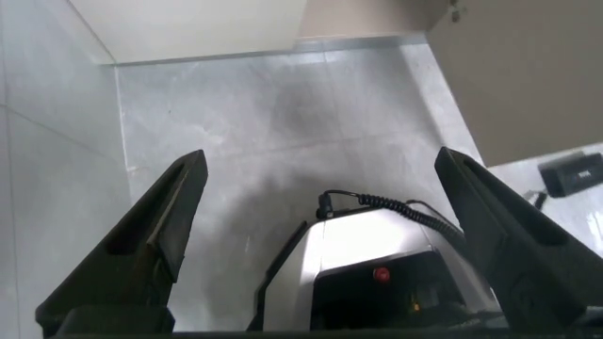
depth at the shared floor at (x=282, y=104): 84.2 cm
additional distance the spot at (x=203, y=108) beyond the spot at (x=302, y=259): 25.7 cm
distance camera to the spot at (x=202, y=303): 71.0 cm
